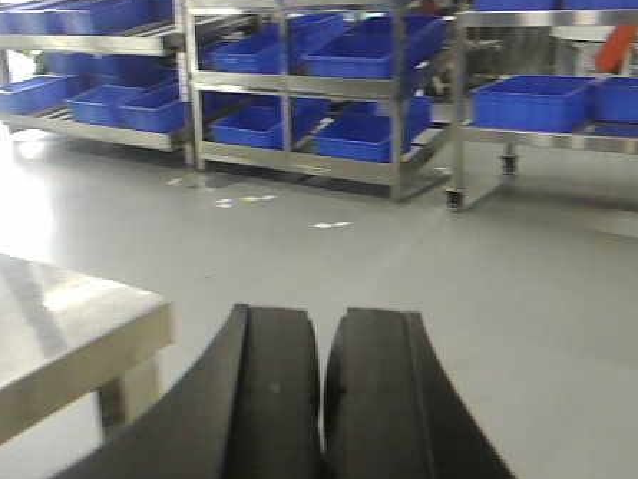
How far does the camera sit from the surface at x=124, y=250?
It's about 2.67 m away.
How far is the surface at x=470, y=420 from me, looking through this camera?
About 0.09 m from the camera.
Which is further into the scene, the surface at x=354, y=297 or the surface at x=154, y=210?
The surface at x=154, y=210 is more distant.
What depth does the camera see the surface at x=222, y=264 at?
The camera is 2.51 m from the surface at x=222, y=264.
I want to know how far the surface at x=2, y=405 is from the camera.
The depth is 0.45 m.
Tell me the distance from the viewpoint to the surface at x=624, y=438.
Roughly 1.57 m from the viewpoint.
